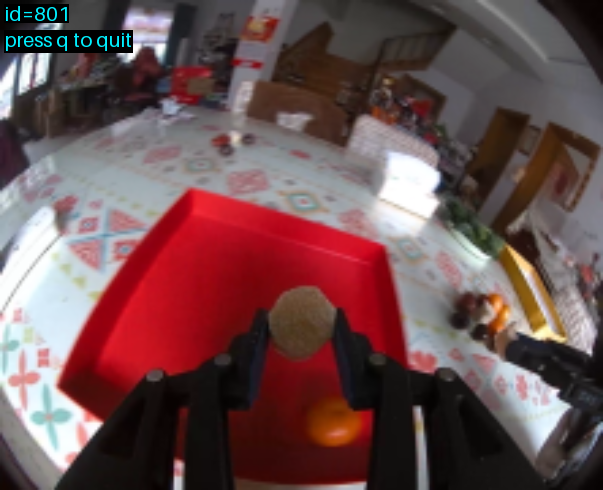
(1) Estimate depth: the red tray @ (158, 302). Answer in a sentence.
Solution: The depth is 16.4cm.
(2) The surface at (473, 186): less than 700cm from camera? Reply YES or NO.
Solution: YES.
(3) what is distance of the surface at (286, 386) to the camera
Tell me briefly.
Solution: Looks like 15.1cm.
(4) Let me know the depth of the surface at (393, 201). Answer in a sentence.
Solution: I'd estimate 44.6cm.
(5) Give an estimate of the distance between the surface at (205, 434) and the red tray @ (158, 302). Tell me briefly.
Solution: roughly 15.3cm
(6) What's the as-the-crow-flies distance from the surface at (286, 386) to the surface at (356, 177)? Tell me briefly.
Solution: Somewhere around 46.7cm.
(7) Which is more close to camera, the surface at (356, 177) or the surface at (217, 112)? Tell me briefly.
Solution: Looks like the surface at (356, 177).
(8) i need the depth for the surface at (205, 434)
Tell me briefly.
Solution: 4.3cm, roughly.
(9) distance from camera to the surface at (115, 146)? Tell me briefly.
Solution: 32.9cm, roughly.
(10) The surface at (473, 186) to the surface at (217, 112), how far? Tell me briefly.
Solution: roughly 388.2cm
